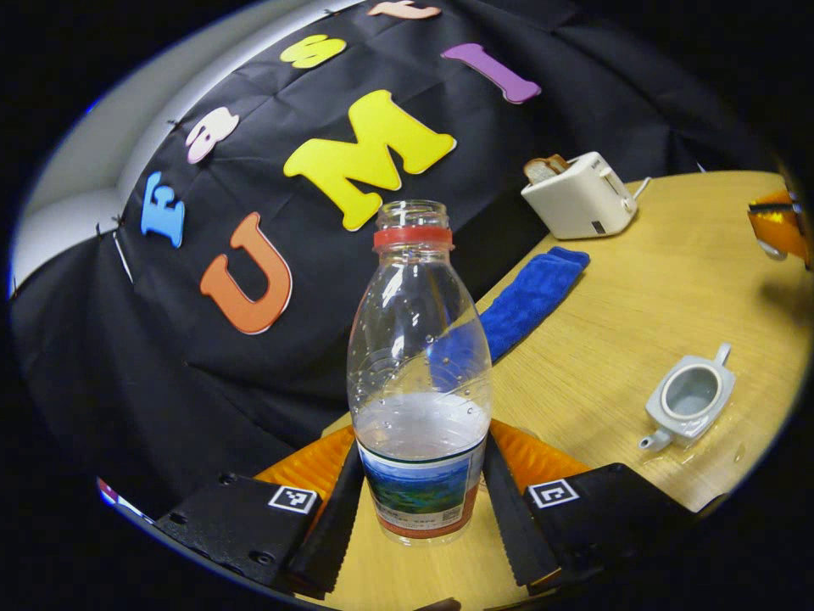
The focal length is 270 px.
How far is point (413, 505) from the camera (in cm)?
8.3
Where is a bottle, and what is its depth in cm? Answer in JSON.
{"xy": [420, 376], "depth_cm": 8.8}
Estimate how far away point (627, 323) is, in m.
0.263
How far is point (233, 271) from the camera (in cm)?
56.9
